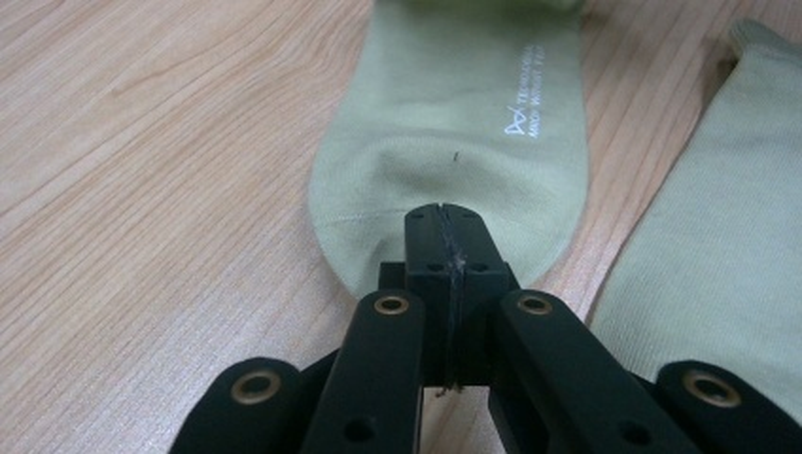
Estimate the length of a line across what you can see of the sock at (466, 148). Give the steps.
True size ≈ 8.3 cm
Endpoints: (320, 148), (585, 148)
Size in the image = 585 - 320 = 265 px
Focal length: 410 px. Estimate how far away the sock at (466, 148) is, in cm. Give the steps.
Depth = focal length * true size / size in the image = 410 * 8.3 / 265 = 12.8 cm
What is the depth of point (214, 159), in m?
0.130
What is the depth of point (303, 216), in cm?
11.8
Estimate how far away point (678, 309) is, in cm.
10.5
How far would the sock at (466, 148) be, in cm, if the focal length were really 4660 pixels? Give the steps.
Depth = focal length * true size / size in the image = 4660 * 8.3 / 265 = 146.0 cm
